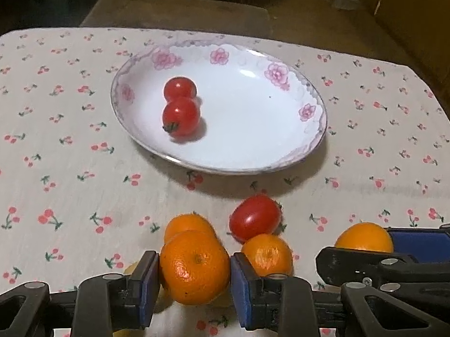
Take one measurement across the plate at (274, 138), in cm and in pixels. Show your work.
Real span ≈ 18.3 cm
Edges: (110, 97), (327, 119)
Span in the image = √((327 - 110)² + (119 - 97)²) = 218 px
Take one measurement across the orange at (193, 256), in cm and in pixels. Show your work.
Real span ≈ 3.3 cm
Edges: (189, 230), (202, 304)
Span in the image = √((202 - 189)² + (304 - 230)²) = 75 px
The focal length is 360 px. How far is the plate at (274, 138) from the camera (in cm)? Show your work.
Distance = focal length · real span / span in the image = 360 · 18.3 / 218 = 30.2 cm
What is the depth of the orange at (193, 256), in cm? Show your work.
Distance = focal length · real span / span in the image = 360 · 3.3 / 75 = 15.8 cm
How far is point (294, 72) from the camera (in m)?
0.338
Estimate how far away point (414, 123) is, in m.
0.363
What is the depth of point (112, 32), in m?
0.418
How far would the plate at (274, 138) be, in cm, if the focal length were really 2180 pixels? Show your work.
Distance = focal length · real span / span in the image = 2180 · 18.3 / 218 = 183.0 cm
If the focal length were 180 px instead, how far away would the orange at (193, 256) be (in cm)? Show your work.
Distance = focal length · real span / span in the image = 180 · 3.3 / 75 = 7.9 cm
